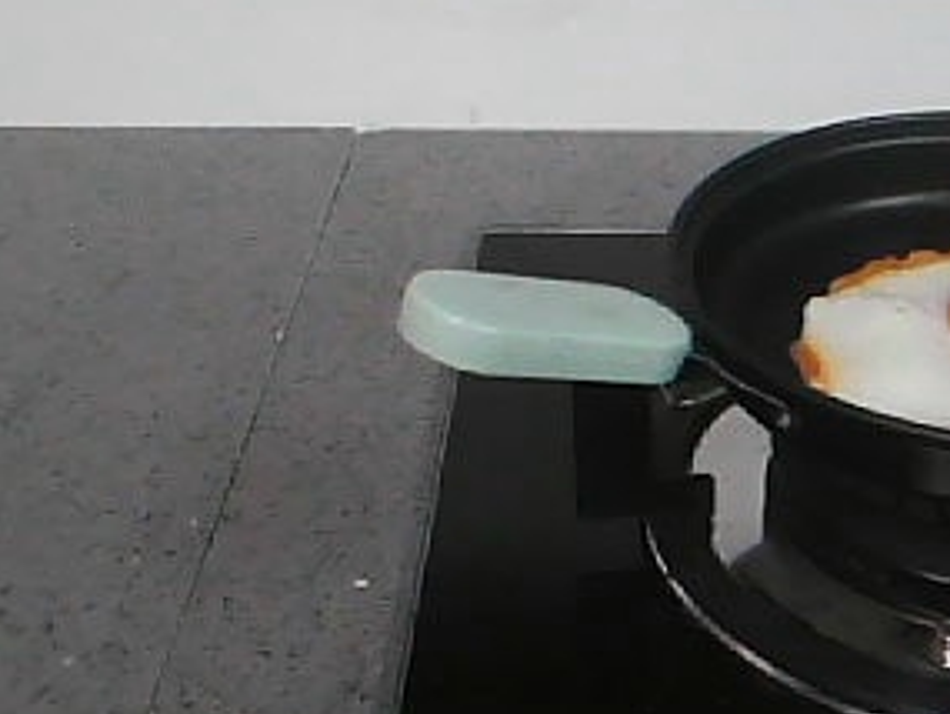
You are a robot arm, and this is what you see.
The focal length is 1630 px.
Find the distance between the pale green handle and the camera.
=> ~322 mm
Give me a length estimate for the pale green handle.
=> ~62 mm
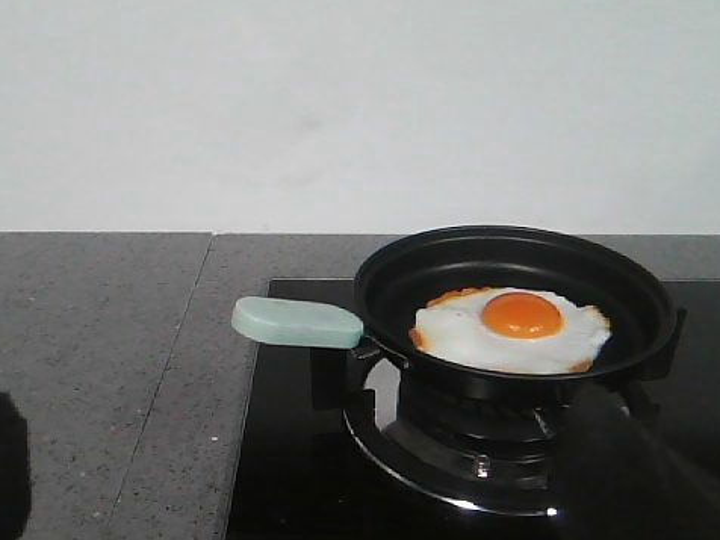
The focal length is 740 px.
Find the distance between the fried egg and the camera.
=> ~392 mm
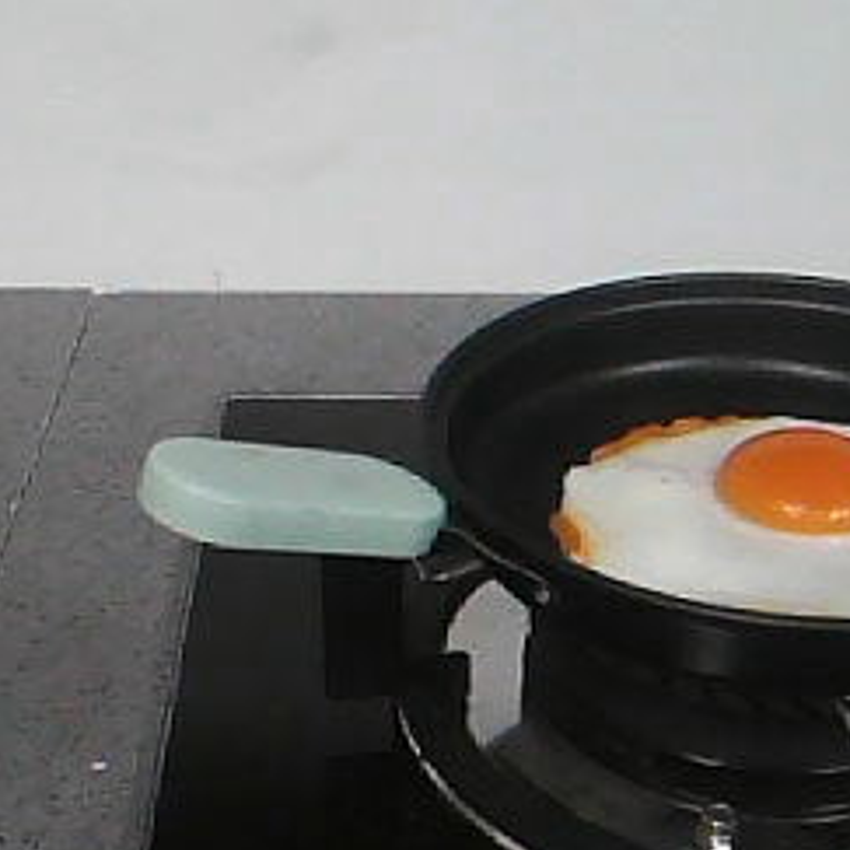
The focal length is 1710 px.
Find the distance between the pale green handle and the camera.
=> ~324 mm
